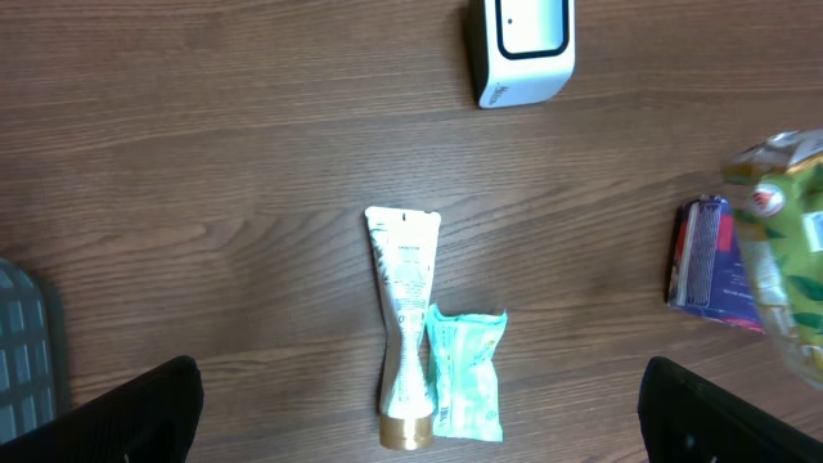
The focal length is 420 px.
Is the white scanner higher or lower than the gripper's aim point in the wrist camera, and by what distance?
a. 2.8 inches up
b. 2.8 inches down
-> a
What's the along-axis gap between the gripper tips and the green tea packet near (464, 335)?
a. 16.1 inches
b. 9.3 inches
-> b
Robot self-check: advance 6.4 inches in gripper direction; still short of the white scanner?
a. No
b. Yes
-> b
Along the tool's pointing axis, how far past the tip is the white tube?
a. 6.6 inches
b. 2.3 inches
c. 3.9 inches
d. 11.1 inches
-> d
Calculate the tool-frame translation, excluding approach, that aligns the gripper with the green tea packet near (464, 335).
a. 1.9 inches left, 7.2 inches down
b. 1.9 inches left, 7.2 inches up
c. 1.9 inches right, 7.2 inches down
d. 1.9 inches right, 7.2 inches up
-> c
